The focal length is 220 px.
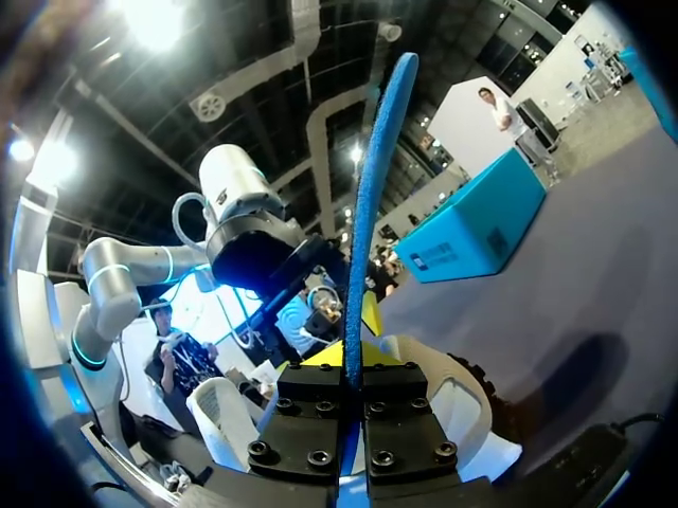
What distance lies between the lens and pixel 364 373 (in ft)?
0.27

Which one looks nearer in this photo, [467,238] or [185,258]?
[467,238]

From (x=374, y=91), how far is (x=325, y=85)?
5.457 ft

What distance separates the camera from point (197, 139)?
4036 millimetres

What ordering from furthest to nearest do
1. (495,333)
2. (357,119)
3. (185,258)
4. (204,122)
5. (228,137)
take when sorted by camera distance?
(357,119) → (228,137) → (204,122) → (185,258) → (495,333)

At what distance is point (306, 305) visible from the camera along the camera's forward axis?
3.16m

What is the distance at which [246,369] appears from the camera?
12.010 feet

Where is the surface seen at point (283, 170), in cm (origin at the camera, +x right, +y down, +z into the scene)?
(-226.3, -288.1, 653.0)

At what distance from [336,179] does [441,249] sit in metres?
8.04

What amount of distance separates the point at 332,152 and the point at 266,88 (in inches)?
130.84

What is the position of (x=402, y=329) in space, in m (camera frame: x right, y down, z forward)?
(0.105, 0.151, 0.460)

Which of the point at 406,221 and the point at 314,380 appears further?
the point at 406,221

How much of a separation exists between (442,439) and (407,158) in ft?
27.82

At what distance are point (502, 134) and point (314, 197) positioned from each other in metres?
6.45

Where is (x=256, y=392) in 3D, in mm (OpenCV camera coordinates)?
(-1697, 2314, 3149)

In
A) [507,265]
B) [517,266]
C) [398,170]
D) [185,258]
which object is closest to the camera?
[517,266]

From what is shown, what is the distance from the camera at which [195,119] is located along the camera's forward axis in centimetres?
359.7

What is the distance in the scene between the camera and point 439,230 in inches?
15.82

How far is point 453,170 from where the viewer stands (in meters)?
6.40

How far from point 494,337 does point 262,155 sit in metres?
6.91

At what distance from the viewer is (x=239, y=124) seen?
4.48 metres

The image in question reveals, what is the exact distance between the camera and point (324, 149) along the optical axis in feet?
21.82
